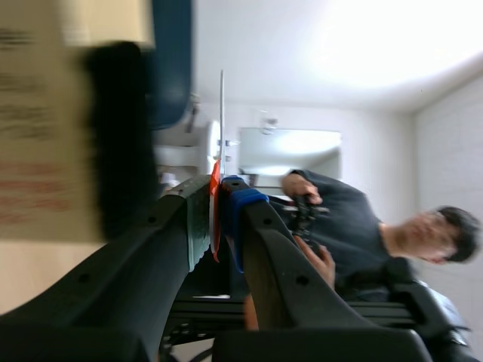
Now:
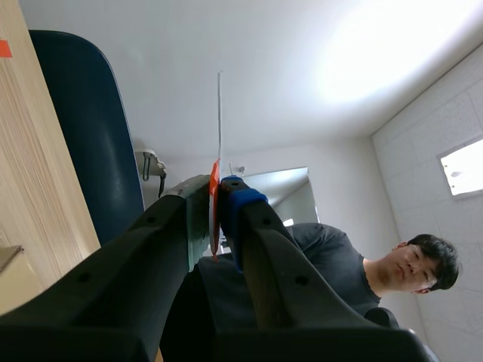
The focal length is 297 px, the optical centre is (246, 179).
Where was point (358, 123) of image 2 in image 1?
[405, 95]
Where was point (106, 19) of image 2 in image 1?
out of view
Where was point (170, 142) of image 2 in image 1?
[208, 77]
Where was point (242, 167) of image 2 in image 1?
[275, 120]
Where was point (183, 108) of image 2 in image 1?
[230, 38]
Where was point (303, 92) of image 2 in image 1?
[359, 44]
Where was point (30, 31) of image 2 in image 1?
out of view
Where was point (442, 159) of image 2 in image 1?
out of view
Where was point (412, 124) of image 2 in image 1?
[465, 105]
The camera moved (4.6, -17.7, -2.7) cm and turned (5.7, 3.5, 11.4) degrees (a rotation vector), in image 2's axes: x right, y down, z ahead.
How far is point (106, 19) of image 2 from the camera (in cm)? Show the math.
Match in image 1: out of view, so can't triangulate
Depth ≈ 112.7 cm
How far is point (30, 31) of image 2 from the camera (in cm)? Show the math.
Match in image 1: out of view, so can't triangulate
Depth ≈ 43.4 cm
